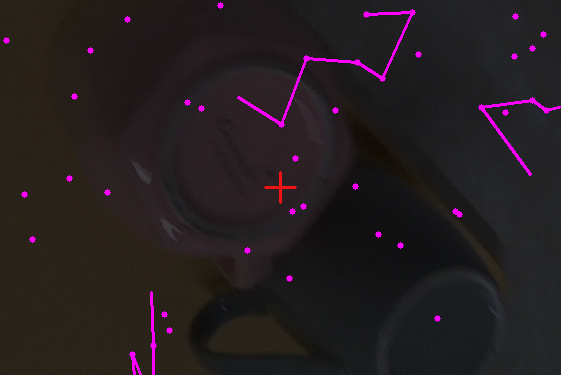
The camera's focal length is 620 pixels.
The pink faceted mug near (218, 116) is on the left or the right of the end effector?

left

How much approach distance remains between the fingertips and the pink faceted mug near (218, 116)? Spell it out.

seven centimetres

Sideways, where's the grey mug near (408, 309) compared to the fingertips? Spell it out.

right: five centimetres

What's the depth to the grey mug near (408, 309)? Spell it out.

twenty centimetres

